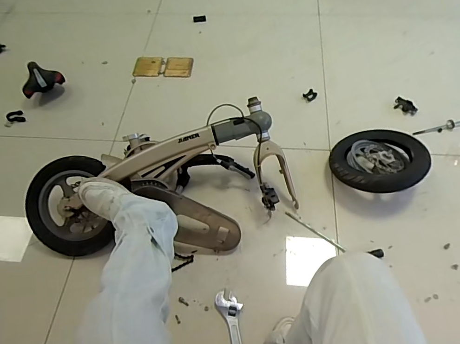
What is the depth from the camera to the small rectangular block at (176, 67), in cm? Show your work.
Opposite edges: (164, 67), (192, 67)
Actual size across the line of sight ≈ 12.3 cm
Size in pixels = 192 - 164 = 28 px
Focal length ≈ 340 px
Depth = focal length · actual size / size in pixels = 340 · 12.3 / 28 = 149.4 cm
